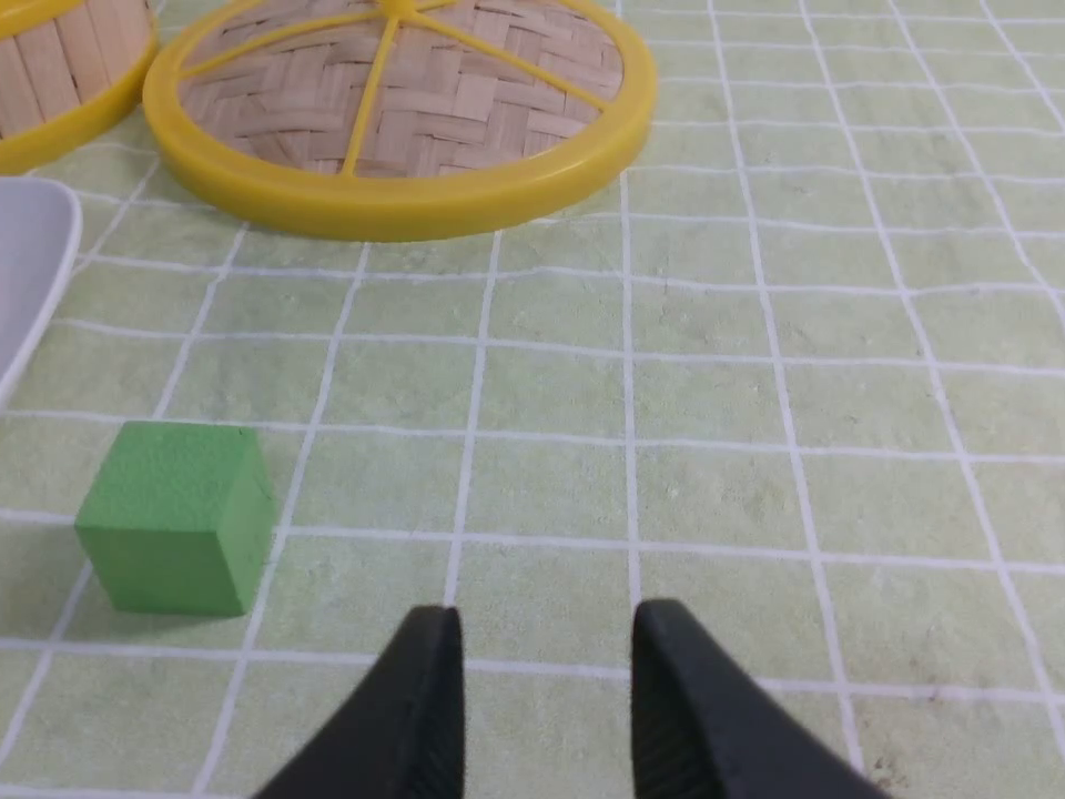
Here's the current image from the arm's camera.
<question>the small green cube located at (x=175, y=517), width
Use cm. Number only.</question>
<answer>5.2</answer>
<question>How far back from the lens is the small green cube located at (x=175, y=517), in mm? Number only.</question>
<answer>238</answer>
